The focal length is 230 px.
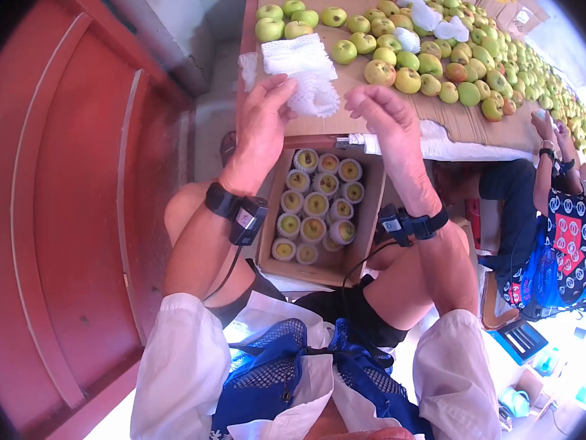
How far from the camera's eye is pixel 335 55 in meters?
0.373

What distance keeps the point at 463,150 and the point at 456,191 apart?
441mm

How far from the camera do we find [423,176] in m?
0.242

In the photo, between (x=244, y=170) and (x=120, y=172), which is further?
(x=120, y=172)

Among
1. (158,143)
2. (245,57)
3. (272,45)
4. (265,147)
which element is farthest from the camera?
(158,143)

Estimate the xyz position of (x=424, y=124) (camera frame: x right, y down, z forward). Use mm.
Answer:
(289, -213, 402)

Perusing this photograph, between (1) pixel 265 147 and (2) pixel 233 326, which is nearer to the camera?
(1) pixel 265 147

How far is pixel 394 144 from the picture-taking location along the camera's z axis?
0.737 feet

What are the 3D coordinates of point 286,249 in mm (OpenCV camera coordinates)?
(-21, 95, 721)

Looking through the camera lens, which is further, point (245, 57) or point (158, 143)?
point (158, 143)

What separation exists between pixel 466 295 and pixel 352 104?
0.319 m

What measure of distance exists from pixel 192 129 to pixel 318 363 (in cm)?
91.5

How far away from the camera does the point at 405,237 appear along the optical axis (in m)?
0.323

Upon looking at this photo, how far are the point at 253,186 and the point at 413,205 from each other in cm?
21.6

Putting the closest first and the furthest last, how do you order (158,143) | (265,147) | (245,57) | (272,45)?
(265,147), (272,45), (245,57), (158,143)

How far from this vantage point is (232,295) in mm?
404

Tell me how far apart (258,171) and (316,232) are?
445mm

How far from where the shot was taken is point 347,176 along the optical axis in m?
0.706

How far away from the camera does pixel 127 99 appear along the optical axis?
1.444 feet

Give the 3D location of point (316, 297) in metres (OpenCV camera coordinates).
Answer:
(0.059, 0.195, 0.546)

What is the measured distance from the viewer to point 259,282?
505mm

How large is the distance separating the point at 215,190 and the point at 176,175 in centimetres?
58.7

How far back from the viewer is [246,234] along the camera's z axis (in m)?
0.287
